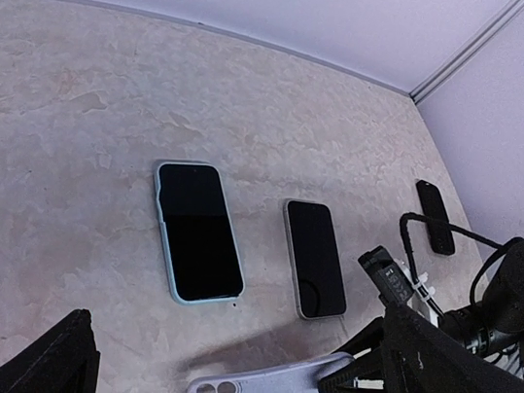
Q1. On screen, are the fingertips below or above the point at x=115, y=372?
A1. above

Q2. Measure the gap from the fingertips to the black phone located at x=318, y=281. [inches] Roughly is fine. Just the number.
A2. 12

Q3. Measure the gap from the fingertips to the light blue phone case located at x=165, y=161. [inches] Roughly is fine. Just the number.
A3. 12

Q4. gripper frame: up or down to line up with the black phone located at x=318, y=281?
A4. down

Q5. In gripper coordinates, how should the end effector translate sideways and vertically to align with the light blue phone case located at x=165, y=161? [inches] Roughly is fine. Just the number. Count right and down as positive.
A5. (-3, 3)

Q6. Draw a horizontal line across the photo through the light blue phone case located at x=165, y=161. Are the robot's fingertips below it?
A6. yes

